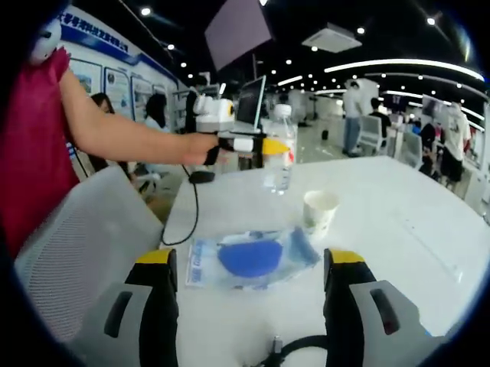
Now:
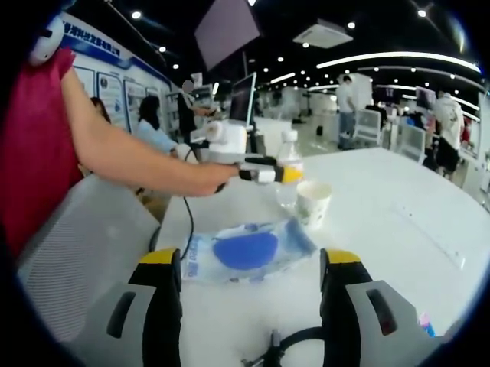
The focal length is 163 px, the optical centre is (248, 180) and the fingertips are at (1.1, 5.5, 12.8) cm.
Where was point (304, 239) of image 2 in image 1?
[308, 249]
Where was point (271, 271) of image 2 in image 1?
[275, 280]
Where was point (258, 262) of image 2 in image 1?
[262, 270]
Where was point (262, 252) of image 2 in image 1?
[266, 260]
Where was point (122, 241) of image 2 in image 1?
[124, 242]
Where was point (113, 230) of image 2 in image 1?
[115, 230]
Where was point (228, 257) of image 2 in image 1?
[233, 263]
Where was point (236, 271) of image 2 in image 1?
[240, 278]
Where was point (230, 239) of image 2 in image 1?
[234, 246]
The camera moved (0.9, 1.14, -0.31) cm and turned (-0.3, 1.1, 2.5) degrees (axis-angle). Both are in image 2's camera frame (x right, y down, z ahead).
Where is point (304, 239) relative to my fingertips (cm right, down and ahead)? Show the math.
Match in image 1: (308, 249)
Lens distortion: too large to triangulate
Depth by eye ≈ 24.6 cm
Right of the camera ≈ 9.3 cm
Down from the camera ≈ 9.9 cm
Offset = (right, down, depth) − fingertips = (9.3, 9.9, 24.6) − (1.1, 5.5, 12.8) = (8.2, 4.4, 11.8) cm
Between the fingers? no
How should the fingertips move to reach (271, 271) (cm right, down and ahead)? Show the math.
Match in image 1: (275, 280)
Lens distortion: too large to triangulate
Depth by eye ≈ 21.1 cm
Right of the camera ≈ 3.4 cm
Down from the camera ≈ 13.5 cm
Offset = (right, down, depth) − fingertips = (3.4, 13.5, 21.1) − (1.1, 5.5, 12.8) = (2.3, 8.0, 8.3) cm
Between the fingers? no
